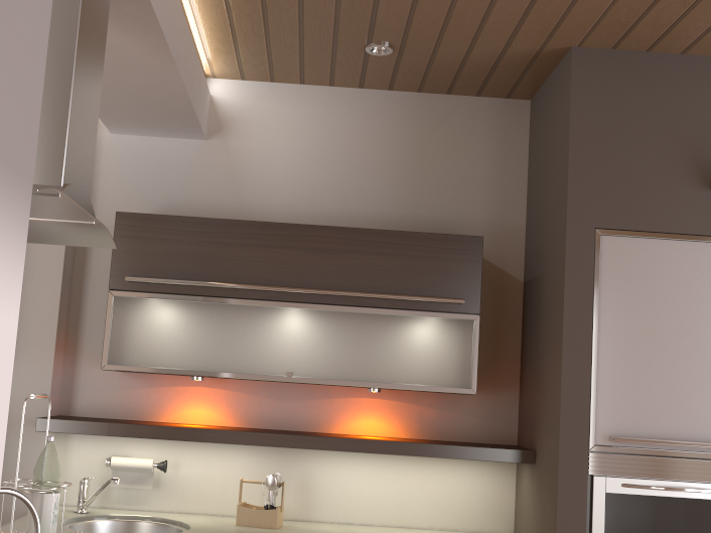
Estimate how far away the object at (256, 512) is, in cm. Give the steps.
Edges: (259, 481), (259, 528)
True size ≈ 17.8 cm
Size in pixels = 528 − 481 = 47 px
Focal length ≈ 890 px
Distance = focal length × true size ÷ size in pixels = 890 × 17.8 ÷ 47 = 337.1 cm
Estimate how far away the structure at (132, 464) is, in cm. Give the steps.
Edges: (105, 461), (167, 467)
True size ≈ 24.6 cm
Size in pixels = √((167 − 105)² + (467 − 461)²) = 62 px
Distance = focal length × true size ÷ size in pixels = 890 × 24.6 ÷ 62 = 353.1 cm
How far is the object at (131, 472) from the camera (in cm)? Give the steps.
Edges: (110, 468), (154, 472)
True size ≈ 17.2 cm
Size in pixels = √((154 − 110)² + (472 − 468)²) = 44 px
Distance = focal length × true size ÷ size in pixels = 890 × 17.2 ÷ 44 = 347.9 cm
